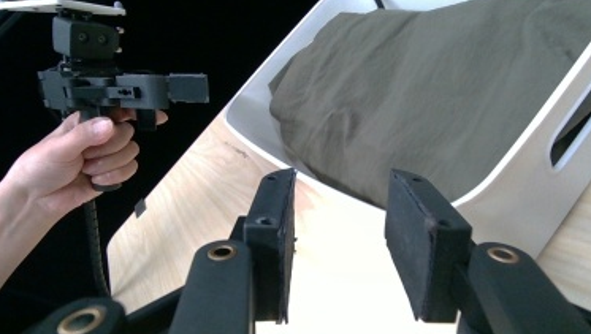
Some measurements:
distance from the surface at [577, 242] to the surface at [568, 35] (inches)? 4.1 in.
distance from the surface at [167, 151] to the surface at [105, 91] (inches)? 34.9 in.
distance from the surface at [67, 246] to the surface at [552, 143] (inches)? 52.6 in.
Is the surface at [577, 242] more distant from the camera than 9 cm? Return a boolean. True
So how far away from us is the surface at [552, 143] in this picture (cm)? 13.7 cm.
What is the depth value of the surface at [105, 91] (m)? 0.267 m.
